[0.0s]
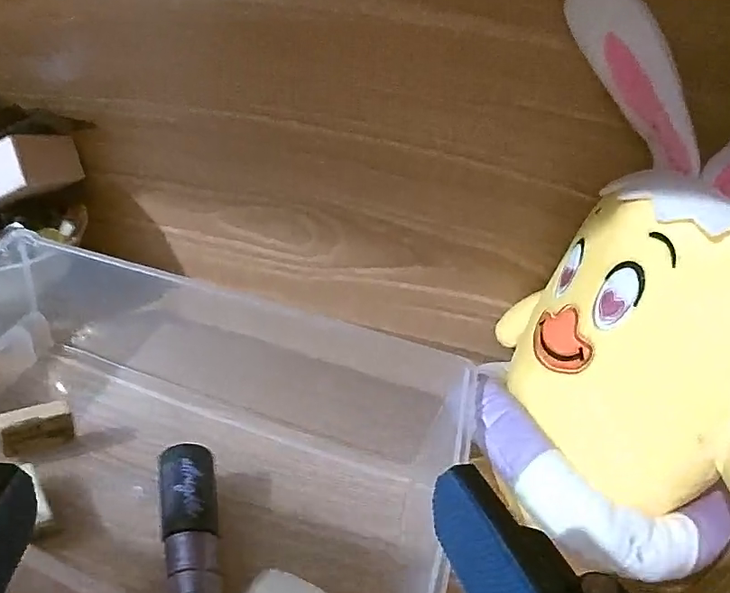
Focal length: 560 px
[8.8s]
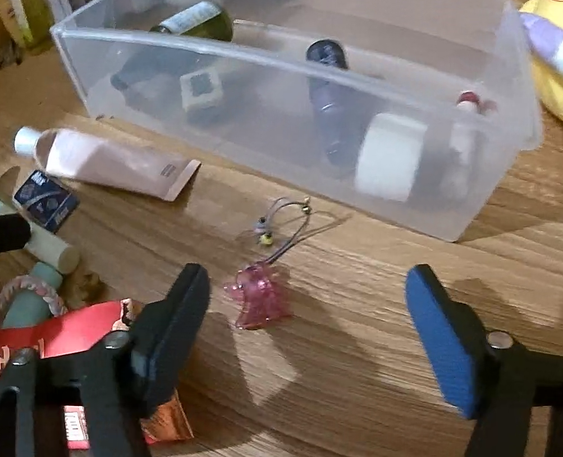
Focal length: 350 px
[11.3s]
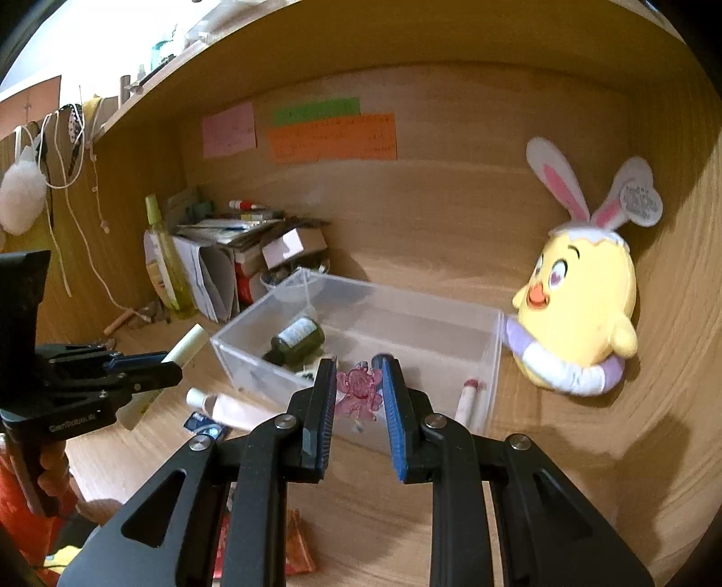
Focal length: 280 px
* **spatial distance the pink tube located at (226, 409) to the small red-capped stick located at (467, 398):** 24.8 cm.
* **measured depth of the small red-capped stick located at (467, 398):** 24.9 cm.
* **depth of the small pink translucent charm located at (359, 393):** 12.5 cm.
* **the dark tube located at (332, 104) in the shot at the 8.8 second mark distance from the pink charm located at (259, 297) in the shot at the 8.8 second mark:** 8.2 cm.
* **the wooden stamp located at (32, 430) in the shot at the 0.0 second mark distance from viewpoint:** 22.7 cm.
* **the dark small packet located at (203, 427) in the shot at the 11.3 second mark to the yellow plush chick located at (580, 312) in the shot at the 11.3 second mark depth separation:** 5.3 cm.
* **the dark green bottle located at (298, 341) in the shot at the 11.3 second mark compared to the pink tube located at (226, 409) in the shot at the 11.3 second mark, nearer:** The pink tube.
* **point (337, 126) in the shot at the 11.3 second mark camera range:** 33.5 cm.
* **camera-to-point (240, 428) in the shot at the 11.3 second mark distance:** 24.3 cm.
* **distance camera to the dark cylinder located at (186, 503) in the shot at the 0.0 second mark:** 21.0 cm.
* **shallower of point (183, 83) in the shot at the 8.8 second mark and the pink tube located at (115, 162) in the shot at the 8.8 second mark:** Point (183, 83) in the shot at the 8.8 second mark.
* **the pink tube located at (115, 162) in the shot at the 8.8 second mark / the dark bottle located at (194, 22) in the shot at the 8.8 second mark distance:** 11.2 cm.
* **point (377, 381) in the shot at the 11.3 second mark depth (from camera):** 12.6 cm.
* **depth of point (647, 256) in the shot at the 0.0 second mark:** 20.8 cm.
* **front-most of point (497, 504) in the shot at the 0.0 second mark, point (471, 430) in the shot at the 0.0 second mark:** Point (497, 504) in the shot at the 0.0 second mark.
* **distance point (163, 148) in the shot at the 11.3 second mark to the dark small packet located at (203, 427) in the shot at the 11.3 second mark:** 54.8 cm.
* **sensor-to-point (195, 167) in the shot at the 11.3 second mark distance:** 47.1 cm.
